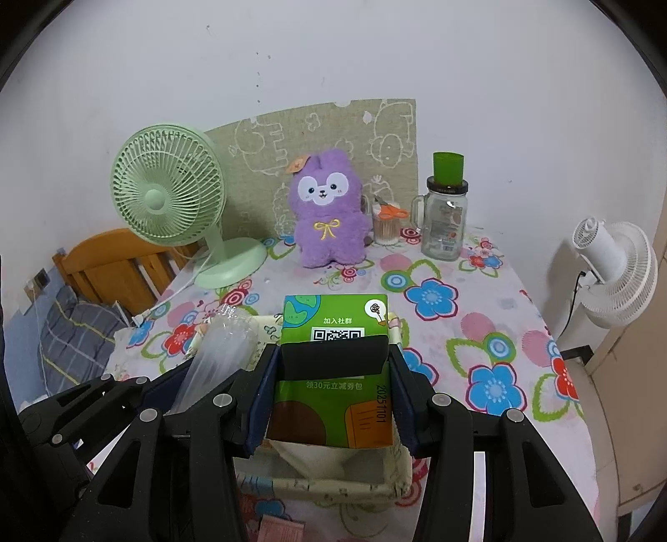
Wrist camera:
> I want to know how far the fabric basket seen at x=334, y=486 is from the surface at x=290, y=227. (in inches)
Roughly 21.1 in.
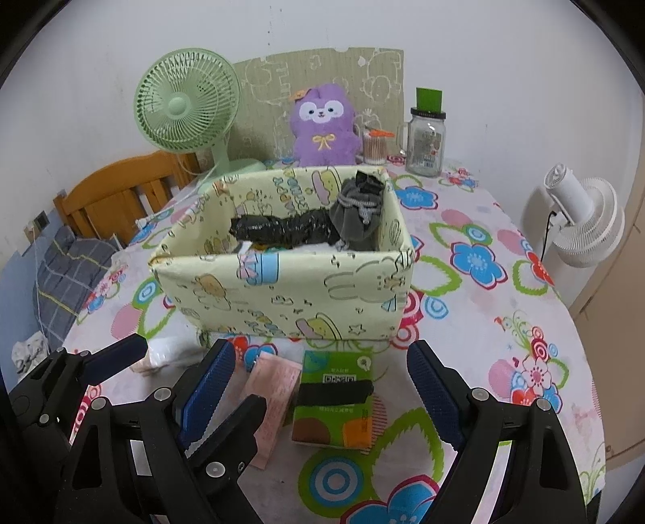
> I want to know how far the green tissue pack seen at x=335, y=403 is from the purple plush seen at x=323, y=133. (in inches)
Roughly 18.0 in.
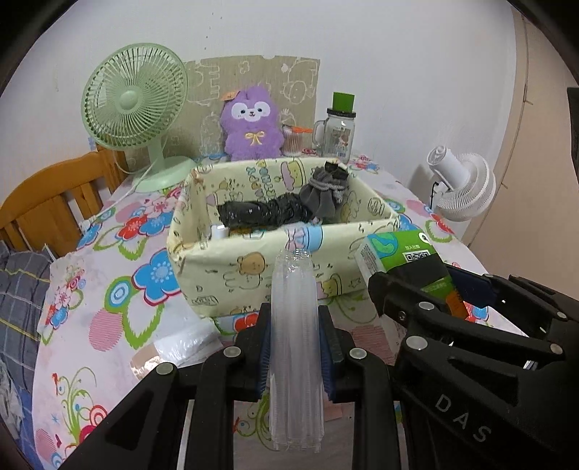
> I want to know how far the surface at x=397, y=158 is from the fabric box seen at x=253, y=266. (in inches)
Roughly 30.3 in.
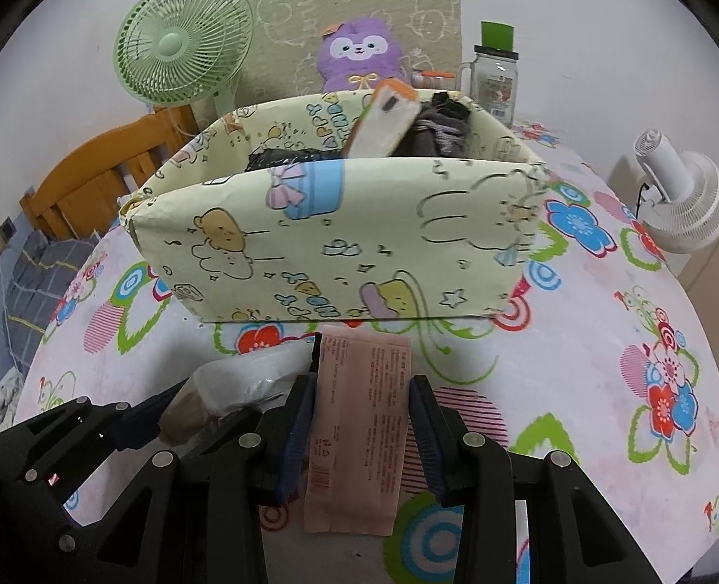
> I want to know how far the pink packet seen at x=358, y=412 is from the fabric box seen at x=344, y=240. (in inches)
Roughly 2.8 in.
